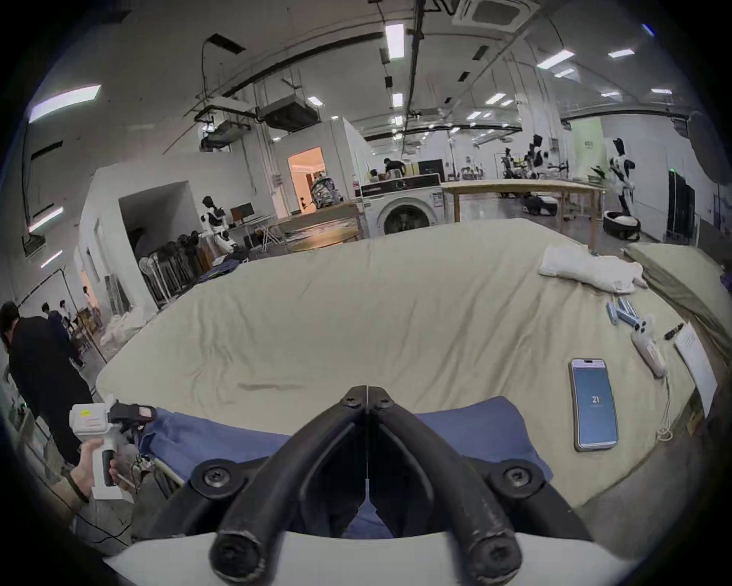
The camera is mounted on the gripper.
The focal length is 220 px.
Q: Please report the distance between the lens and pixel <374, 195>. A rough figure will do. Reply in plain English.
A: 1.5 metres or so.
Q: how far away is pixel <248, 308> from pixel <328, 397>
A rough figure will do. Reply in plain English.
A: Estimated: 0.5 metres.
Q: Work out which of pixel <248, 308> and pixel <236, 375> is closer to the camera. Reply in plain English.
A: Pixel <236, 375> is closer.
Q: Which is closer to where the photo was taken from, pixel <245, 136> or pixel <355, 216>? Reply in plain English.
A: Pixel <355, 216>, it seems.
